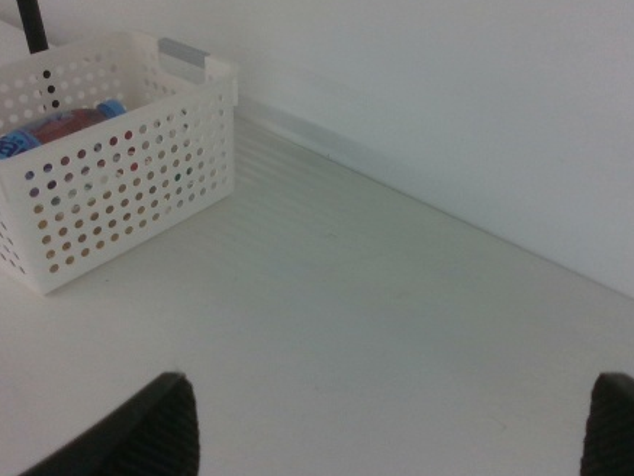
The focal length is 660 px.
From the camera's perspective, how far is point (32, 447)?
0.479 metres

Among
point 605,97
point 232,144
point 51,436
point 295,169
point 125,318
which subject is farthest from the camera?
point 295,169

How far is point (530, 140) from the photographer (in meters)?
0.598

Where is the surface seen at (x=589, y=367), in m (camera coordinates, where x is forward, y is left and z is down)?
(0.530, -0.225, 0.107)

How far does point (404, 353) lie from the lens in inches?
21.45

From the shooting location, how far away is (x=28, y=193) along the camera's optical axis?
1.763ft

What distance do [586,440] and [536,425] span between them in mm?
399

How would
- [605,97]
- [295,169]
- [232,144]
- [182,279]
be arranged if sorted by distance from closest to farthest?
[605,97] → [182,279] → [232,144] → [295,169]

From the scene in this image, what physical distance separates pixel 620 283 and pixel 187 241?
422mm

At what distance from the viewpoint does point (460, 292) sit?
0.607 meters

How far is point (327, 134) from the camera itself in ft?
2.600

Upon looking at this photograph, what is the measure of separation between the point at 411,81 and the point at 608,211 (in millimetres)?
232

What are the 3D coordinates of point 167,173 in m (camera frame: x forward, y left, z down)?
(0.654, 0.145, -0.063)

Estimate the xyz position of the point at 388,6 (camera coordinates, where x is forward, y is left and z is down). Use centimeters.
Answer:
(64.6, -7.0, -22.8)

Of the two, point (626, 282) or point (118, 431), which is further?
point (626, 282)

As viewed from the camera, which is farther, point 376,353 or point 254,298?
point 254,298

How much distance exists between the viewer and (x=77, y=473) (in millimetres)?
83

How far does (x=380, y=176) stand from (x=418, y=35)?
178 millimetres

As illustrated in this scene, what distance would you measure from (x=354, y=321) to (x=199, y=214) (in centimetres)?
23.2

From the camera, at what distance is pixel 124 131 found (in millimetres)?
584

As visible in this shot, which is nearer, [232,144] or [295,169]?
[232,144]

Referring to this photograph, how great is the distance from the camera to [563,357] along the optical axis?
0.539m

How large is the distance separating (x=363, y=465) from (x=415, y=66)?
0.389 metres
